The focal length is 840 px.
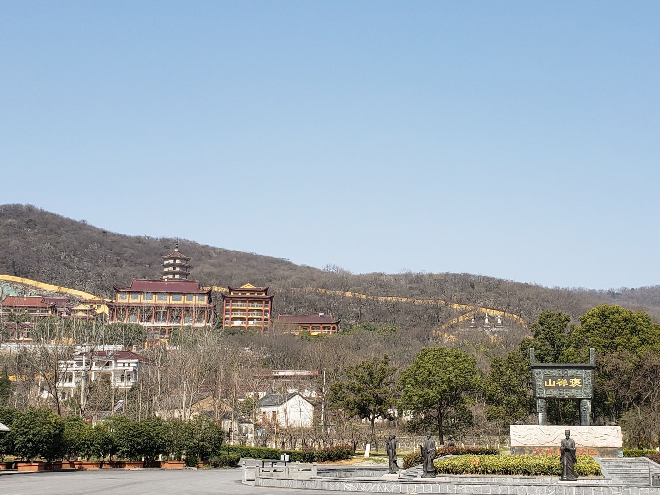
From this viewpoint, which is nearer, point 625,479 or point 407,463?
point 625,479

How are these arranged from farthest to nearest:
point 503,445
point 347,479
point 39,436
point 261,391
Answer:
point 261,391 → point 503,445 → point 39,436 → point 347,479

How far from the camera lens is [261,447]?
4723 cm

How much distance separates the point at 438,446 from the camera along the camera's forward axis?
42.6 meters

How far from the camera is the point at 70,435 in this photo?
115 feet

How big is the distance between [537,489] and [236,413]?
1492 inches

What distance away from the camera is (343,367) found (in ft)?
193

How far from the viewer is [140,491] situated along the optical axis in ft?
70.8

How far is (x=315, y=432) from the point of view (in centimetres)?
5177

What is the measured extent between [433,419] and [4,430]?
23.7 meters

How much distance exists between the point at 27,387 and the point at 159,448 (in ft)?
100

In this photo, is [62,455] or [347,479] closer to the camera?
[347,479]

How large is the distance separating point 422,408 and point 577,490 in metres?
26.1

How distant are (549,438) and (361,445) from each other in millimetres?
22420

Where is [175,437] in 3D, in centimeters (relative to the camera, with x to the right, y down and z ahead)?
(-676, 839, 3808)

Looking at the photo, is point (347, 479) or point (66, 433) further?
point (66, 433)

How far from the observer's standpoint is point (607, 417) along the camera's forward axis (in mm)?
45335

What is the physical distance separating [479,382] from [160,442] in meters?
18.0

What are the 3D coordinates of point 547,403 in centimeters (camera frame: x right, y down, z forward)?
(1229, 885, 4640)

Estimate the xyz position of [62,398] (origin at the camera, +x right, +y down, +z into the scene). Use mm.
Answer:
(-20375, 11585, 66963)

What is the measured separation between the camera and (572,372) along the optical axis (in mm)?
34534

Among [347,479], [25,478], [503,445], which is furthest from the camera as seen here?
[503,445]

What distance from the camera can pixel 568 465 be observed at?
2250 cm
